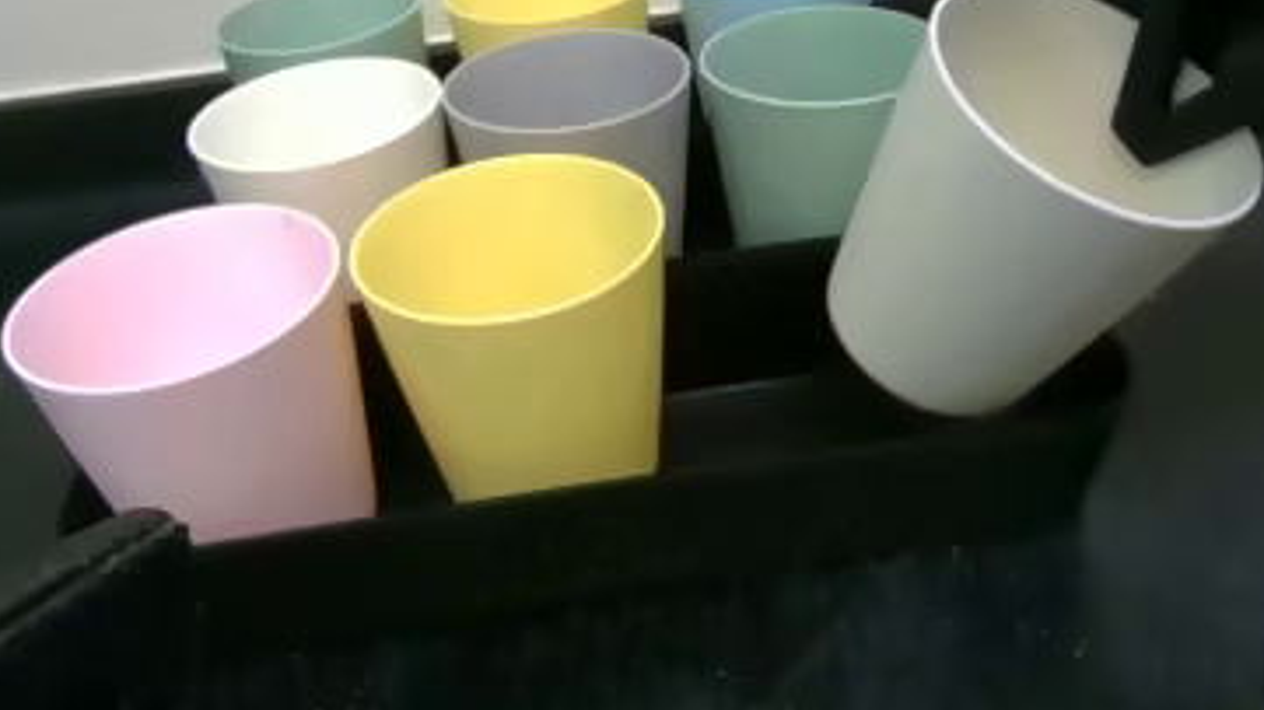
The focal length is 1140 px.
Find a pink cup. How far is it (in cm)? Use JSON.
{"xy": [176, 341], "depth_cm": 29.6}
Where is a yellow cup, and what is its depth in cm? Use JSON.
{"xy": [509, 253], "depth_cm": 29.9}
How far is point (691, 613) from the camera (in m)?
0.28
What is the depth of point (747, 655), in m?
0.27
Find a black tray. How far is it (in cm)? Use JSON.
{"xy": [814, 473], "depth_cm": 26.8}
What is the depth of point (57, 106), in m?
0.48
